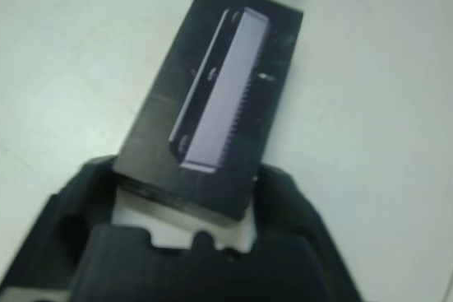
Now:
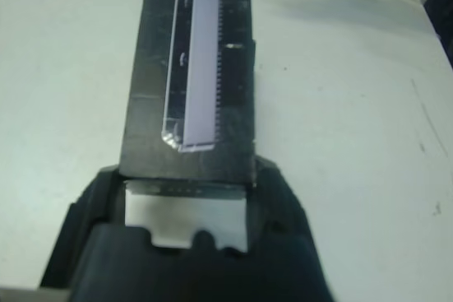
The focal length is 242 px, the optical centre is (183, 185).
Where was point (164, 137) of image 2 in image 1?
moved
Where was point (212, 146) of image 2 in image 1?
moved
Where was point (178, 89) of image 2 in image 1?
moved
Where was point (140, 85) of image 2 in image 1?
moved
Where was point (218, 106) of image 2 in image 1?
moved
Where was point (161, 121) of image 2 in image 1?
moved
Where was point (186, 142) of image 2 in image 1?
moved
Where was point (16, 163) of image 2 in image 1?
out of view
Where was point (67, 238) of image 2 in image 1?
on the gripper
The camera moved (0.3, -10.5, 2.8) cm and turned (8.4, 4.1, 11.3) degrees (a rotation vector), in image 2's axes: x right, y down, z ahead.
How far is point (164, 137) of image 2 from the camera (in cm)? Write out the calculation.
Match in image 1: it moved, so can't triangulate
Depth ≈ 9.5 cm
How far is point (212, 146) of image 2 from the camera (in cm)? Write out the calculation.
Match in image 1: it moved, so can't triangulate
Depth ≈ 9.3 cm
